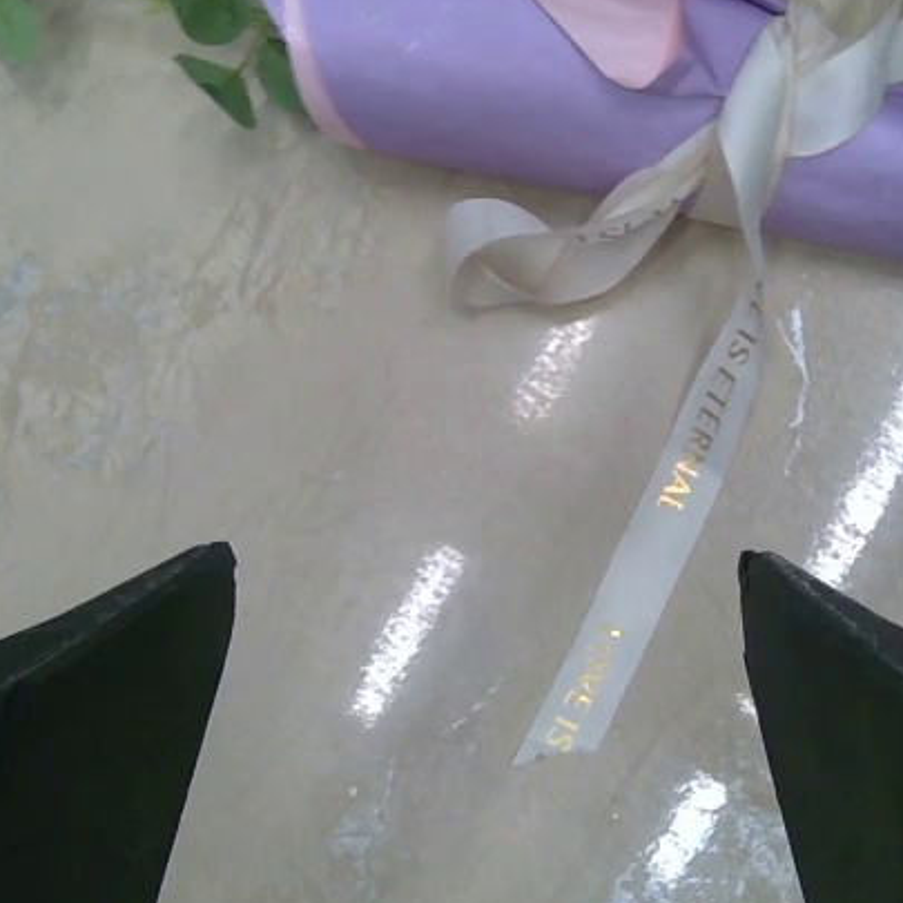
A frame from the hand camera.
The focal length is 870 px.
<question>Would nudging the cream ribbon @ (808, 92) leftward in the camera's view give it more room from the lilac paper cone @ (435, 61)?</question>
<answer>no</answer>
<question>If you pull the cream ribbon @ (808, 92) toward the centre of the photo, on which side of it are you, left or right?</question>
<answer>left</answer>
